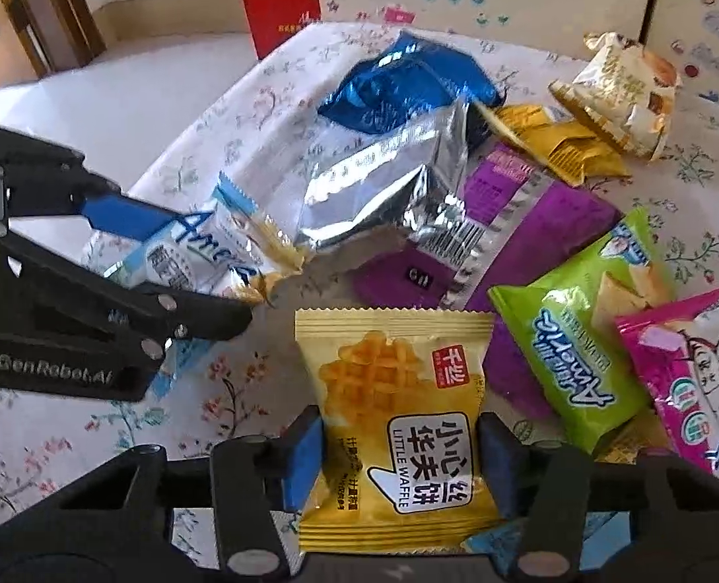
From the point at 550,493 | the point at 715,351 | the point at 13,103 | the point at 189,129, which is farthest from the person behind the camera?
the point at 13,103

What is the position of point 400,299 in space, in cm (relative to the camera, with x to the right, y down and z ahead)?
(1.6, 0.3, 19.8)

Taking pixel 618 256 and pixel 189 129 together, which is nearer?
pixel 618 256

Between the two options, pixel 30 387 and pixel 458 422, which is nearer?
pixel 30 387

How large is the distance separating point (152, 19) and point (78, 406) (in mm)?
1214

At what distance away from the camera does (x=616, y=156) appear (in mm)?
223

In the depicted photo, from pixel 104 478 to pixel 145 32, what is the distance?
1356 mm

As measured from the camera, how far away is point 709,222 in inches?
8.29

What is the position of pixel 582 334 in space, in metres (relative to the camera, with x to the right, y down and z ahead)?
(0.075, 0.014, 0.153)

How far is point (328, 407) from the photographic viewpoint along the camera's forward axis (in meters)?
0.139

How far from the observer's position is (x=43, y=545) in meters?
0.051

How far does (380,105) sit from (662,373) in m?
0.174

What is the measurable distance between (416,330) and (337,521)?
0.062m

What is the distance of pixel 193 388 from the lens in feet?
0.635

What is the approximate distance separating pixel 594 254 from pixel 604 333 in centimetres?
2.9

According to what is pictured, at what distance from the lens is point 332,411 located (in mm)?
138

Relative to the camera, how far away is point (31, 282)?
0.116 m

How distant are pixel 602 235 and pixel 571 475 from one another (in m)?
0.128

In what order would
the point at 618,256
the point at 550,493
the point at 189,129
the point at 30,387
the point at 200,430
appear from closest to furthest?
the point at 550,493 → the point at 30,387 → the point at 618,256 → the point at 200,430 → the point at 189,129

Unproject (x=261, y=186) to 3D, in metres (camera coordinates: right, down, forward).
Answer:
(-0.053, -0.056, 0.258)

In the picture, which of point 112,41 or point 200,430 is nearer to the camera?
point 200,430

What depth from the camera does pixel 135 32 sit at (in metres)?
1.101

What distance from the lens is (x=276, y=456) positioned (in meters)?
0.096
